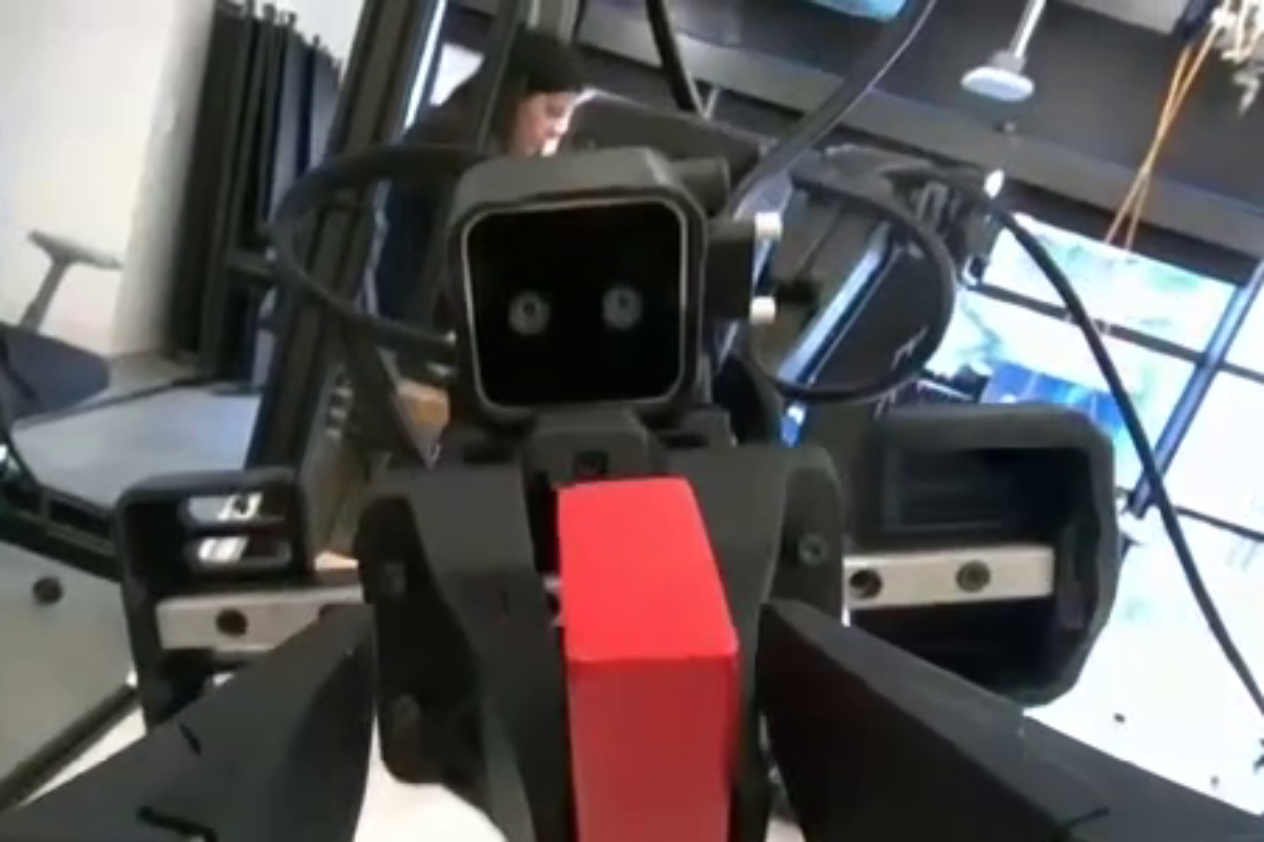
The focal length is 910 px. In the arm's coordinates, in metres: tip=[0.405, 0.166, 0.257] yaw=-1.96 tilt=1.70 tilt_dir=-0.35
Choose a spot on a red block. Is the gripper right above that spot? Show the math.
Red block: pixel (650, 625)
Spot straight below the gripper: (589, 649)
Gap right in the image ≈ 0.001 m
Gap up in the image ≈ -0.017 m, after correcting for the viewing angle (in raw pixels, the point is above the landing spot)
Image right, in the arm's axes = (cos(yaw), sin(yaw)) = (cos(-1.96), sin(-1.96)) = (-0.379, -0.925)
Image up, in the arm's axes = (-sin(yaw), cos(yaw)) = (0.925, -0.379)
Move = gap right × image right + gap up × image up = 0.001 × (-0.379, -0.925) + (-0.017) × (0.925, -0.379) = (-0.016, 0.006) m
New position = tip + move = (0.405, 0.166) + (-0.016, 0.006) = (0.389, 0.172) m
Distance to move = √((-0.016)² + 0.006²) = 0.017 m
Lined up (within 0.02 m)? 0.017 < 0.02, so yes
